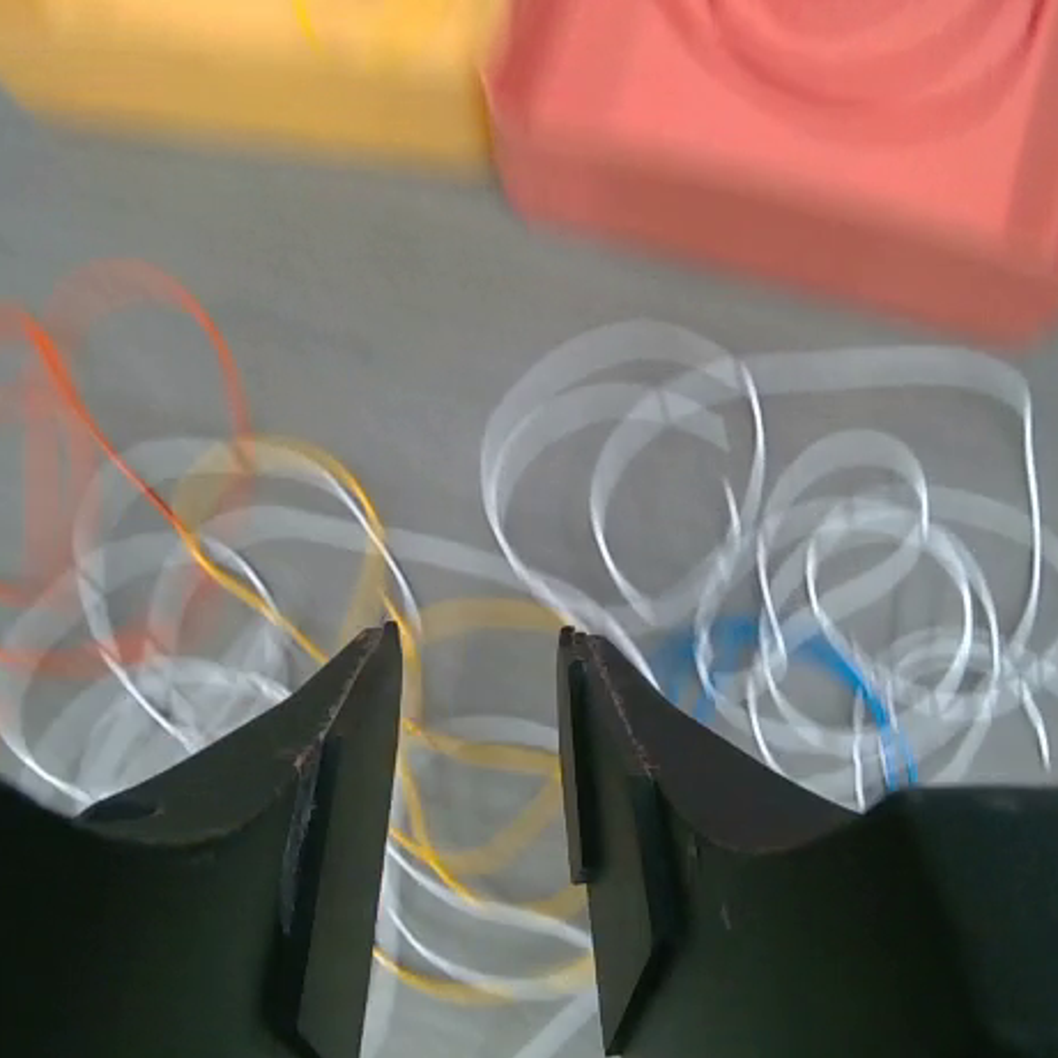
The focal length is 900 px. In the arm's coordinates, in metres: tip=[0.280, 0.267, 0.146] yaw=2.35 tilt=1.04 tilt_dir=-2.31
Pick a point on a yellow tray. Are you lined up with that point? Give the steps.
Yellow tray: pixel (323, 74)
Where the gripper would land if lowered vertically: (529, 677)
Error right in the image ≈ -0.058 m
Error up in the image ≈ 0.172 m
Image right, in the arm's axes = (cos(yaw), sin(yaw)) = (cos(2.35), sin(2.35)) = (-0.703, 0.711)
Image up, in the arm's axes = (-sin(yaw), cos(yaw)) = (-0.711, -0.703)
Move = error right × image right + error up × image up = -0.058 × (-0.703, 0.711) + 0.172 × (-0.711, -0.703) = (-0.082, -0.162) m
Target = tip + move = (0.280, 0.267) + (-0.082, -0.162) = (0.198, 0.105) m
Distance to move = √((-0.082)² + (-0.162)²) = 0.182 m
Lined up (within 0.02 m)? 0.182 ≥ 0.02, so no
